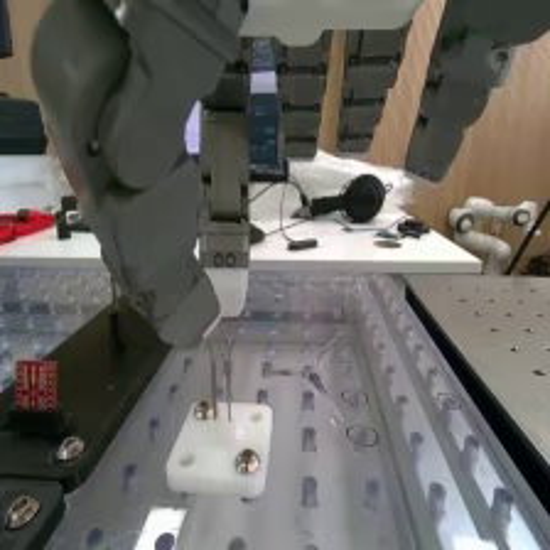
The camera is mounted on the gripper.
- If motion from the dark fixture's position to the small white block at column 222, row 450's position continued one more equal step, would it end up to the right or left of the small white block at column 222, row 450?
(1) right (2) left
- 1
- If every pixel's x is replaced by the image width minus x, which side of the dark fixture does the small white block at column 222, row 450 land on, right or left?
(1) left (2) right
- 1
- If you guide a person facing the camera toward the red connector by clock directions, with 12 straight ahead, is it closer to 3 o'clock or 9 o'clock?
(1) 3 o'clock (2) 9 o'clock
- 1
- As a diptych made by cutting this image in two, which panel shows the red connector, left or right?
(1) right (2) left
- 2
